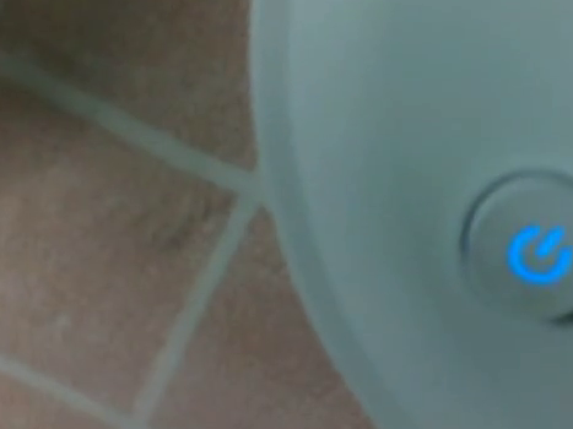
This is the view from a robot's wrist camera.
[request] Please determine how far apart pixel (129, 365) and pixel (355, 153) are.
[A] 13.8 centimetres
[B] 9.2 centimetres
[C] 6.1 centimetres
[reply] C
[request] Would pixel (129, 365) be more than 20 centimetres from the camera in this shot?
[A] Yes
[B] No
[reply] B
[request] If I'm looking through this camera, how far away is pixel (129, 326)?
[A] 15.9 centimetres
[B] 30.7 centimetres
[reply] A
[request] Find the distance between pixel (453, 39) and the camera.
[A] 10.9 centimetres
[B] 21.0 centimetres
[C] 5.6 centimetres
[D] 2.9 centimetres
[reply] A
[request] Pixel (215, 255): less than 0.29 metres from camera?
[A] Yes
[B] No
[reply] A
